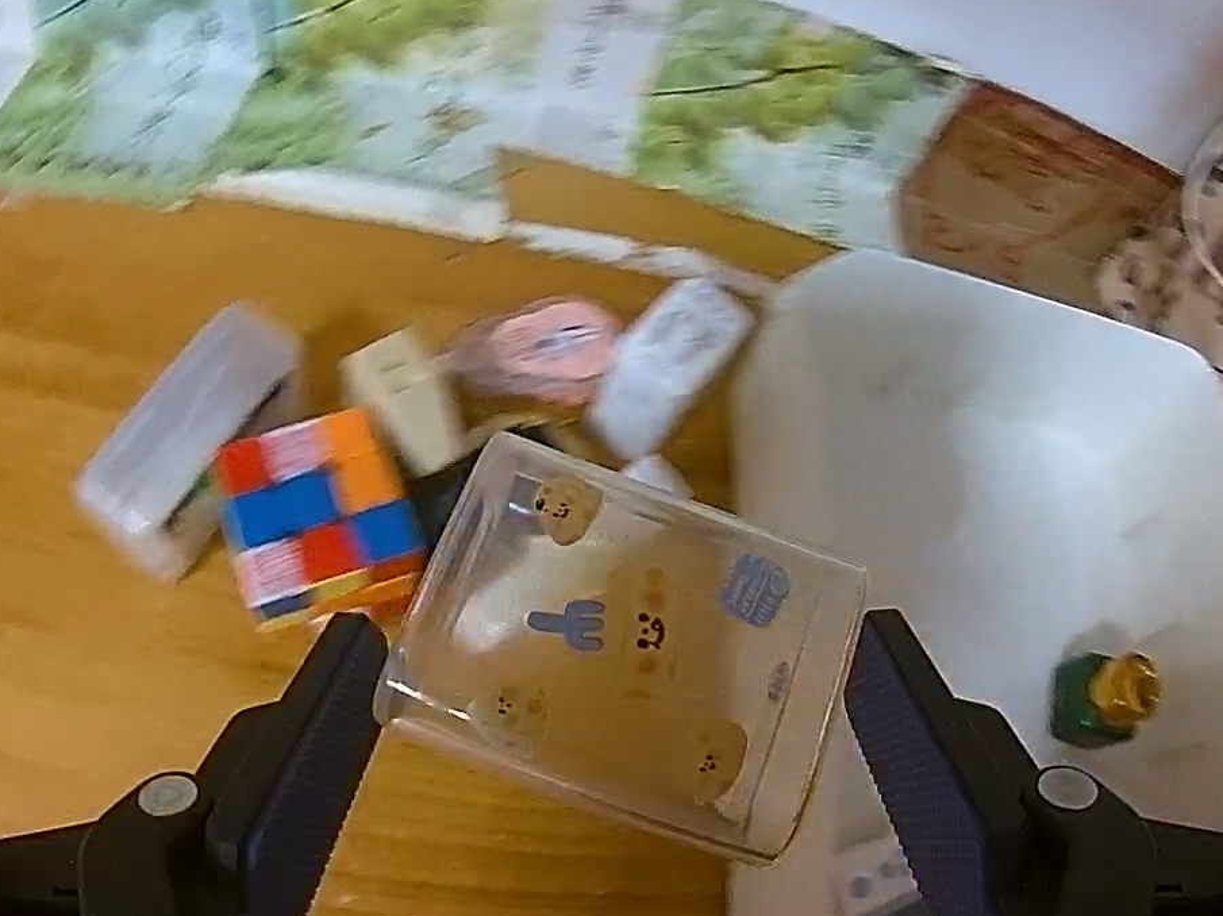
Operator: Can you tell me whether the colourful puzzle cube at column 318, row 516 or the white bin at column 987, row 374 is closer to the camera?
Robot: The colourful puzzle cube
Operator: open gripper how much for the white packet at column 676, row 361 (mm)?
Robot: 36 mm
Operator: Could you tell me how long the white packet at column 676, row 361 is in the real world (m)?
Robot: 0.079 m
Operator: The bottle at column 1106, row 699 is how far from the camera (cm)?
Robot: 29.6 cm
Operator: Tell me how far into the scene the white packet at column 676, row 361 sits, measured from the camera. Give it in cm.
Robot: 30.4 cm
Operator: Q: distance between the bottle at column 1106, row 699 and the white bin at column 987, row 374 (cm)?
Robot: 16.1 cm
